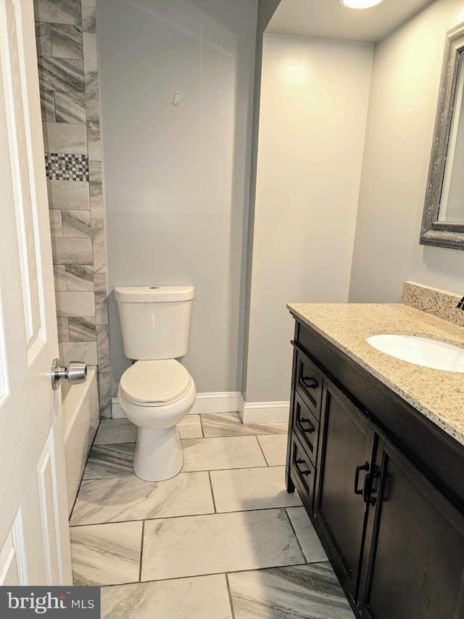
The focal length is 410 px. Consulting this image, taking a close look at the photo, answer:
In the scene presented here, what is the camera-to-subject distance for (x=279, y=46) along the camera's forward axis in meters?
2.16

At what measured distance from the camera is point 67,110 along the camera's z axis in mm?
2229

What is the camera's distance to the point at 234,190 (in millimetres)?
2479

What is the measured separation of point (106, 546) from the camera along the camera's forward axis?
1.65 meters

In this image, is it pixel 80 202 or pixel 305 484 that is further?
pixel 80 202

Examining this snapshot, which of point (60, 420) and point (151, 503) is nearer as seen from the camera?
point (60, 420)

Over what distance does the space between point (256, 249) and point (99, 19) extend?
4.82ft

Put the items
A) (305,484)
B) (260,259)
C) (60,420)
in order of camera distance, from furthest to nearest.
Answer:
(260,259) > (305,484) > (60,420)

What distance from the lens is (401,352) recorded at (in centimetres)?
144

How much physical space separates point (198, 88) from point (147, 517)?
224cm

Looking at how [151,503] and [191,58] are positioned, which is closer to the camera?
[151,503]

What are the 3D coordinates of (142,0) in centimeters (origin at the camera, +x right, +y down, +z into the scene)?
(-47, -163, 216)

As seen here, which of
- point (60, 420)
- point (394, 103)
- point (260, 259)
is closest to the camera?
point (60, 420)

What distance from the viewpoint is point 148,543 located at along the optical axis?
1670 mm

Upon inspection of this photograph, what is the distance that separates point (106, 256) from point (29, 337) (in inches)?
68.6

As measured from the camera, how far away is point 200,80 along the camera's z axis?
2.30m

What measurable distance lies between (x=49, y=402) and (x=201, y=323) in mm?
1761

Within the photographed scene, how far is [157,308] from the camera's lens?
2.35 meters

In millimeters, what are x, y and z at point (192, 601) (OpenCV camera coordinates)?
(-138, 1016, 1424)

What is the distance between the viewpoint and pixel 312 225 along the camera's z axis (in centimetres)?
244

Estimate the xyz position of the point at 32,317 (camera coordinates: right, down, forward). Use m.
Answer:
(-0.39, 0.02, 0.79)

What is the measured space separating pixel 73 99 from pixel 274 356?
187cm

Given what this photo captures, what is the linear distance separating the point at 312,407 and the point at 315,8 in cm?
177
